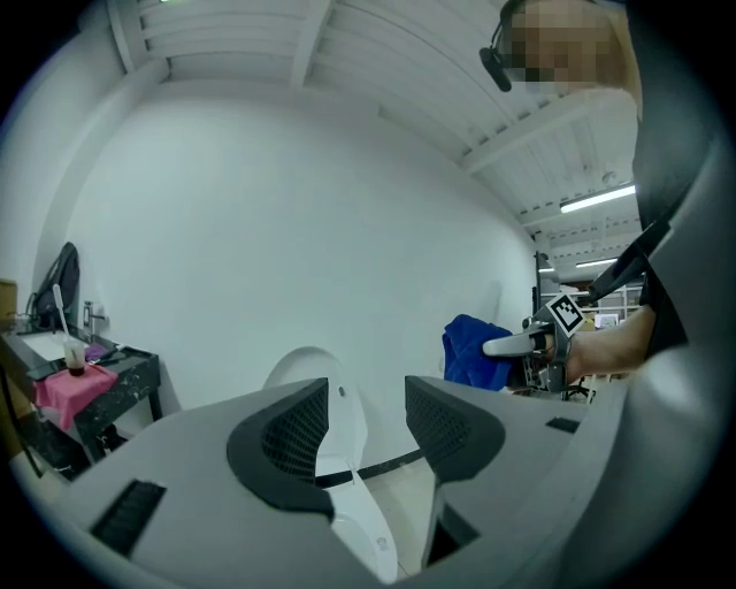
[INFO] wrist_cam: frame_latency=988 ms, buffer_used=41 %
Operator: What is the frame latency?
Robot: The frame latency is 988 ms.
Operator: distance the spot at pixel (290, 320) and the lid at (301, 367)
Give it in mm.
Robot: Approximately 185 millimeters.
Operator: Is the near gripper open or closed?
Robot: The near gripper is open.
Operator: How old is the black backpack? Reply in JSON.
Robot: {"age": null, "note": "can't tell from the photo"}
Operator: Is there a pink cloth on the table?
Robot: Yes, a pink cloth is draped over the table on the left.
